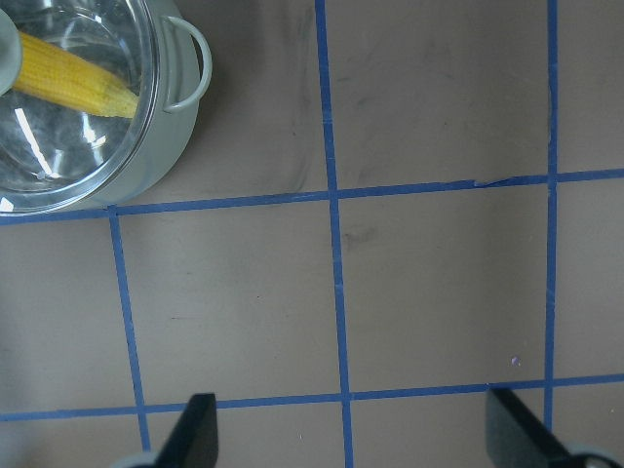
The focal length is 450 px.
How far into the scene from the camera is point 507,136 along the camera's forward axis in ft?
1.572

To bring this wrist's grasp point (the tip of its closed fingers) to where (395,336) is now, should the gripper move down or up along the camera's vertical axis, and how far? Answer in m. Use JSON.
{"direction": "down", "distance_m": 0.062}

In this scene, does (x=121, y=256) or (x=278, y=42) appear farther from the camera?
(x=121, y=256)

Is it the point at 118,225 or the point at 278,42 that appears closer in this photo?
the point at 278,42

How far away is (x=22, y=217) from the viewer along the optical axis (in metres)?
0.498

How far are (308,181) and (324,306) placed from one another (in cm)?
14.2

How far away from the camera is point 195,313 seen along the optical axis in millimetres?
515

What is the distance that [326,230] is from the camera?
0.498 meters

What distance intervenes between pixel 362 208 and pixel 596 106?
26.8 cm

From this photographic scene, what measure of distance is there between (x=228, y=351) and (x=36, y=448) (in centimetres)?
27.2

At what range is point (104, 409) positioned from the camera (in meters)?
0.536

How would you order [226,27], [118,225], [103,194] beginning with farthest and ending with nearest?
[118,225]
[226,27]
[103,194]

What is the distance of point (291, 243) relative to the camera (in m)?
0.500

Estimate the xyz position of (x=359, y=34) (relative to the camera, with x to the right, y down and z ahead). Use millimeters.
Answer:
(43, -202, 464)

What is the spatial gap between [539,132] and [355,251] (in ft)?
0.765

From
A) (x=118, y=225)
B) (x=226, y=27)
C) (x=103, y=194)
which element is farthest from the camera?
(x=118, y=225)

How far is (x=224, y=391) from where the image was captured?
53.1 cm

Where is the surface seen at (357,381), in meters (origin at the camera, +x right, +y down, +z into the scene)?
(0.046, 0.176, 0.527)

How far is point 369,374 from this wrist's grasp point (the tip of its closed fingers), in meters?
0.384

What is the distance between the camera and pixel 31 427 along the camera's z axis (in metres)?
0.541

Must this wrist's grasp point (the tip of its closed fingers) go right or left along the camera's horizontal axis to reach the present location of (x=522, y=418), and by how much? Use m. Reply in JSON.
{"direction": "right", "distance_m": 0.045}

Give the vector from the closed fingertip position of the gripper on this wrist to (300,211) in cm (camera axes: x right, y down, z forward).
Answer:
(-3.0, -8.2, 33.5)

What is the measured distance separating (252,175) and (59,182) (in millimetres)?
183

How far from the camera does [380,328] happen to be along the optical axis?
0.516m

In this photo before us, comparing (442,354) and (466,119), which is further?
(442,354)

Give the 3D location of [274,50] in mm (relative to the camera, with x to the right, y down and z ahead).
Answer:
(-45, -188, 467)

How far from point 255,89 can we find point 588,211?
383 millimetres
